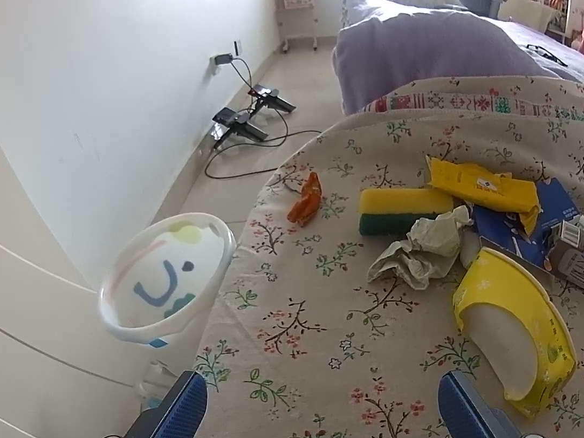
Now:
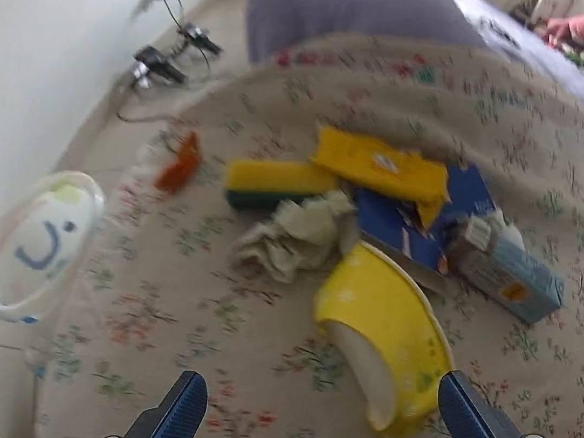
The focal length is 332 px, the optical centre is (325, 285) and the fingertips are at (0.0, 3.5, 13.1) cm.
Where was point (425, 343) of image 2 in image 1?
[548, 322]
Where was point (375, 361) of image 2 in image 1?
[517, 332]
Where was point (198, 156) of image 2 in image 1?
[319, 193]
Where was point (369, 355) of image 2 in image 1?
[511, 327]
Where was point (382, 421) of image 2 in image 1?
[521, 392]
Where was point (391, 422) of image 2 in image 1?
[530, 389]
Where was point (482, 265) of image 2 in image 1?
[577, 261]
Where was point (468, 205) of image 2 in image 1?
[558, 214]
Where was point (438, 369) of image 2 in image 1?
[560, 345]
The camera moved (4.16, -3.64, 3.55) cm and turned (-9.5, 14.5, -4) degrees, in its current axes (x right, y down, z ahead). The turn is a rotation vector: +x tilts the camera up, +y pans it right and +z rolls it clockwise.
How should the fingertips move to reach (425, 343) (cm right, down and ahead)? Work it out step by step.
In image 1: (548, 322)
Lens distortion: too large to triangulate
Estimated depth ≈ 19.8 cm
Right of the camera ≈ 6.2 cm
Down from the camera ≈ 3.6 cm
Offset = (right, down, depth) − fingertips = (6.2, 3.6, 19.8) − (0.0, 3.5, 13.1) = (6.2, 0.1, 6.7) cm
Between the fingers? no
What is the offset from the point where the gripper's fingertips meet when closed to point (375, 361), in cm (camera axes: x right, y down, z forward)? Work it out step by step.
In image 1: (517, 332)
Lens distortion: too large to triangulate
Estimated depth ≈ 17.0 cm
Right of the camera = (x − centre x) × depth / focal length = (375 − 325) × 17.0 / 332 = 2.6 cm
Down from the camera = (y − centre y) × depth / focal length = (361 − 285) × 17.0 / 332 = 3.9 cm
Offset = (right, down, depth) − fingertips = (2.6, 3.9, 17.0) − (0.0, 3.5, 13.1) = (2.6, 0.4, 3.9) cm
Between the fingers? no
